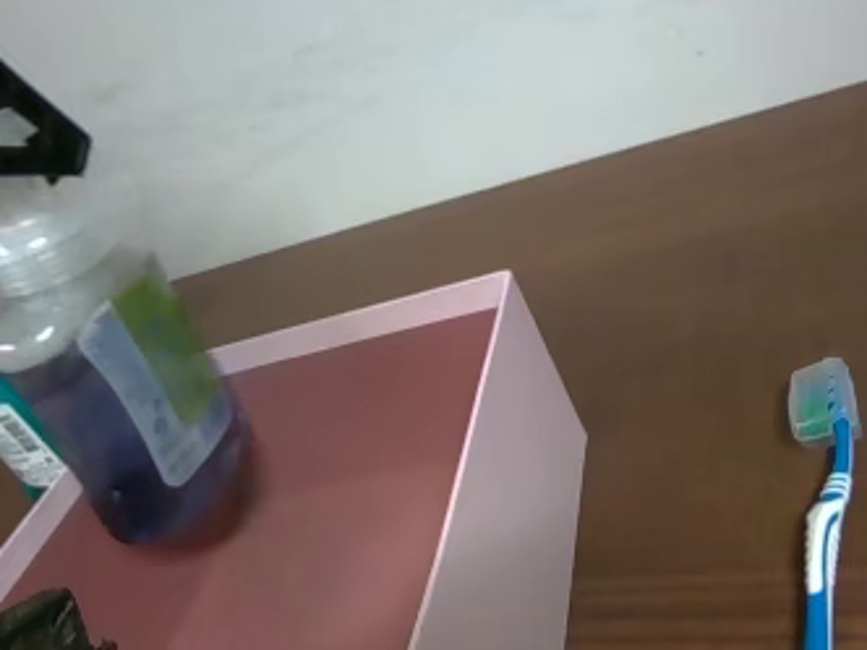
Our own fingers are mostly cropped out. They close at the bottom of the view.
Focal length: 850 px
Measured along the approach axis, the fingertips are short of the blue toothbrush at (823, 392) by 21.6 centimetres.
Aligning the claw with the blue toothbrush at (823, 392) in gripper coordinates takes 12.6 centimetres to the right and 8.9 centimetres down.
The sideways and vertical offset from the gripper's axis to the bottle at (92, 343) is 14.7 centimetres to the left and 6.2 centimetres down.
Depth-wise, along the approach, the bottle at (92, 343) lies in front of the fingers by 20.2 centimetres.
